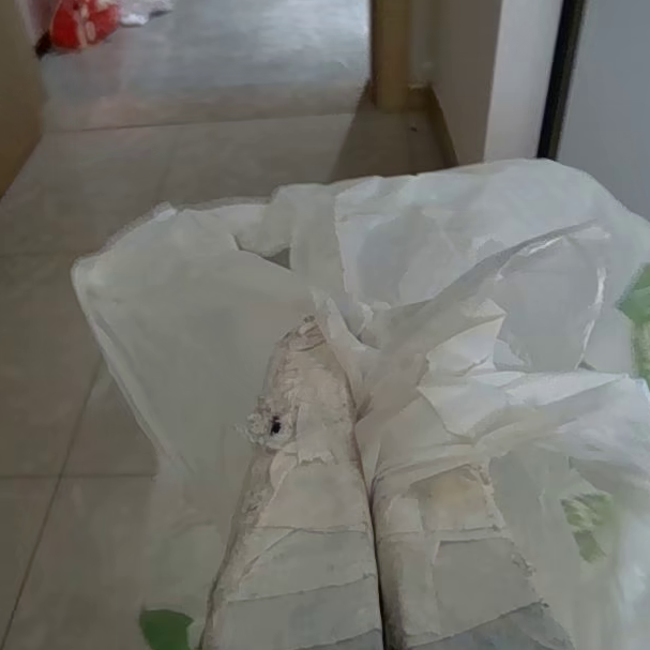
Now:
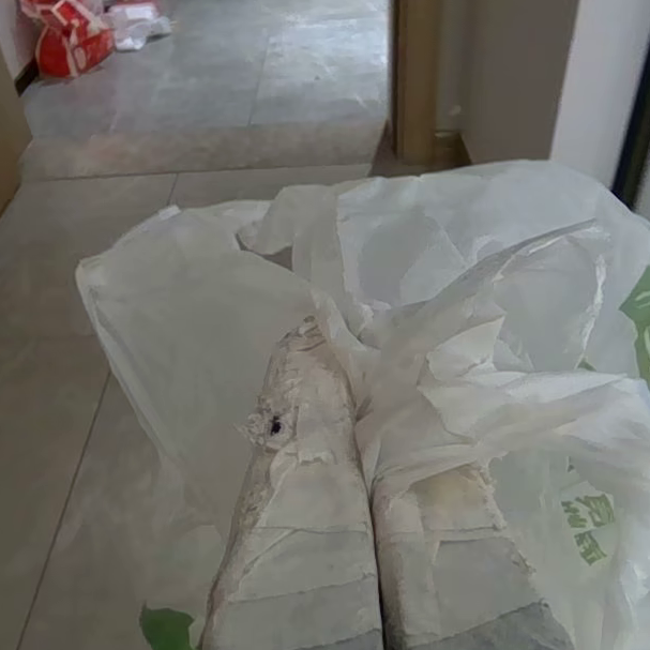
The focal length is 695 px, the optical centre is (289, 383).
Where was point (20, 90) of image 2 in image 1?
[39, 56]
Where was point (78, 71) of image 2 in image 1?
[88, 42]
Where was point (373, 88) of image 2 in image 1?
[355, 52]
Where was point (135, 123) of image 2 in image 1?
[141, 85]
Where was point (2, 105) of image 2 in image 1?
[24, 65]
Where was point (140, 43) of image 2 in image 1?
[144, 18]
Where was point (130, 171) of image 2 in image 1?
[138, 124]
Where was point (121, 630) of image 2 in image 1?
[146, 452]
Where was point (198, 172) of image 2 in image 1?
[200, 123]
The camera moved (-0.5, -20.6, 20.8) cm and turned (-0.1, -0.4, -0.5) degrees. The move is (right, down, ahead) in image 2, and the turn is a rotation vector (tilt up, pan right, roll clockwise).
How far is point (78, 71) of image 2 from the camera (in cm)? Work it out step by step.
Same point in image 1: (88, 42)
Lens distortion: small
Corrected for the turn = (88, 42) rotated by (0.1, 0.4, 0.5) degrees = (96, 39)
Parallax in y = 39 − 71 = -32 px
Pixels from centre = 39 − 383 = -344 px
Depth = (focal length × move down − pixels from centre × move ahead) ÷ parallax = (695 × (-20.6) − (-344) × 20.8) ÷ (-32) = (-14317 − (-7155.2)) ÷ (-32) = -7161.8 ÷ (-32) = 223.8 cm
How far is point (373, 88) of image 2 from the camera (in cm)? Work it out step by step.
Same point in image 1: (355, 52)
Lens distortion: small
Corrected for the turn = (355, 52) rotated by (0.1, 0.4, 0.5) degrees = (363, 51)
Parallax in y = 51 − 88 = -37 px
Pixels from centre = 51 − 383 = -332 px
Depth = (focal length × move down − pixels from centre × move ahead) ÷ parallax = (695 × (-20.6) − (-332) × 20.8) ÷ (-37) = (-14317 − (-6905.6)) ÷ (-37) = -7411.4 ÷ (-37) = 200.3 cm
